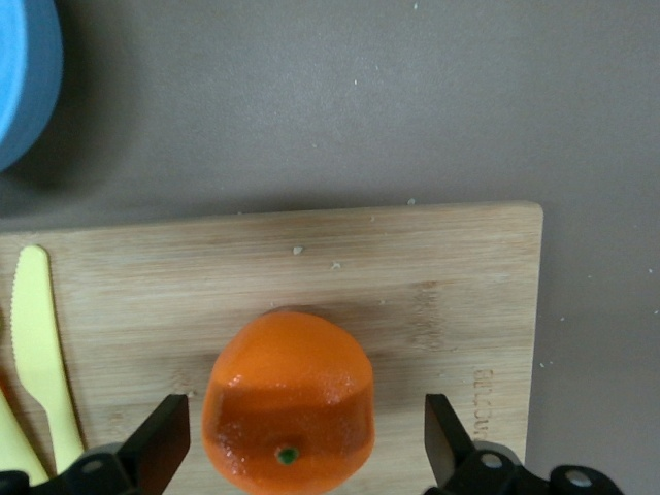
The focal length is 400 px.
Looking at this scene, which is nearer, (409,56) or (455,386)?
(409,56)

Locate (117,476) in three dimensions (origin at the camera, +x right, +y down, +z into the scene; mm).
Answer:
(-54, 56, 99)

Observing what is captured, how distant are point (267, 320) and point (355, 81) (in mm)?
114

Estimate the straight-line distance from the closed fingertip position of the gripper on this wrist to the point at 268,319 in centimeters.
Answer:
3.8

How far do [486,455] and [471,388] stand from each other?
0.336 feet

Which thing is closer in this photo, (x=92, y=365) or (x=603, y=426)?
(x=92, y=365)

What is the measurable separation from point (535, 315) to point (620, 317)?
0.060 meters

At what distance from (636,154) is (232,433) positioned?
0.735 feet

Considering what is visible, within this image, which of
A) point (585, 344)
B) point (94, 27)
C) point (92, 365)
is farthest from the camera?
point (585, 344)

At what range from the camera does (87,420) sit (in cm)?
19.8

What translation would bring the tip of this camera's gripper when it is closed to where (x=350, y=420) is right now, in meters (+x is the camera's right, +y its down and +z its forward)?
(0.016, 0.000, -0.018)

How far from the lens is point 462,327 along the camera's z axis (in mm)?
195

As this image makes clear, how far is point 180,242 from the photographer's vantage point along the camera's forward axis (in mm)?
180

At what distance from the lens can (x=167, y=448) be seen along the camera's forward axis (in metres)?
0.131

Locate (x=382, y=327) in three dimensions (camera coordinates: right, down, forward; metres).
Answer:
(0.023, 0.036, 0.193)

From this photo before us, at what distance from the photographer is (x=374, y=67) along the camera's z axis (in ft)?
0.595

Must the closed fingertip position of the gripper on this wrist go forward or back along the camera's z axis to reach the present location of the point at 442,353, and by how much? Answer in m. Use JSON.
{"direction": "forward", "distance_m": 0.034}

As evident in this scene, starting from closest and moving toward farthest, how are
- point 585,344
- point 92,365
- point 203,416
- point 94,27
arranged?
point 203,416 → point 94,27 → point 92,365 → point 585,344

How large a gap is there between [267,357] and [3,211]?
0.150 metres

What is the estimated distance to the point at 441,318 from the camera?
0.194 meters

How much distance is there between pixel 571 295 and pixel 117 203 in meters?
0.236

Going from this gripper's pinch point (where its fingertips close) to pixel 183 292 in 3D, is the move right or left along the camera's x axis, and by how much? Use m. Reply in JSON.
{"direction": "left", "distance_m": 0.059}

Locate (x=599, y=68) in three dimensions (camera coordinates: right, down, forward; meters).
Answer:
(0.125, -0.086, 0.186)

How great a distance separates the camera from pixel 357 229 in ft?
0.598

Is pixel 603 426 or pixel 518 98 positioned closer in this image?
pixel 518 98

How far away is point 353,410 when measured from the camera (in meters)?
0.148

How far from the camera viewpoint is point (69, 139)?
18.2 centimetres
